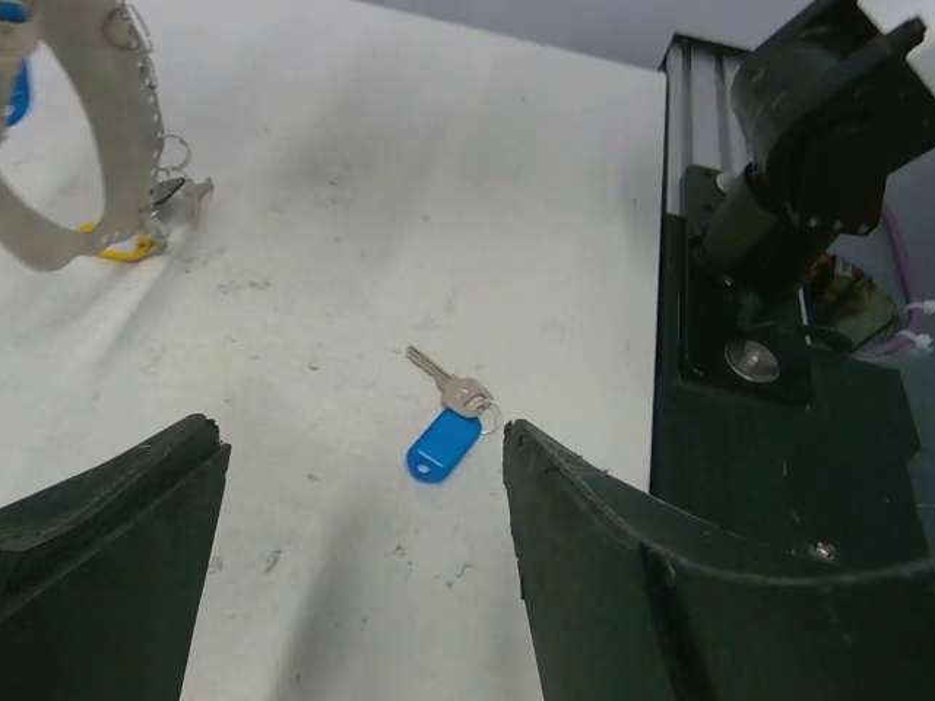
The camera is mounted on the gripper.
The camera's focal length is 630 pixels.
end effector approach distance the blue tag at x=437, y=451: 2.9 in
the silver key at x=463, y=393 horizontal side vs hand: right
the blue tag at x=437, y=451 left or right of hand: right
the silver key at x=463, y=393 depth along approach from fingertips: 4.4 in
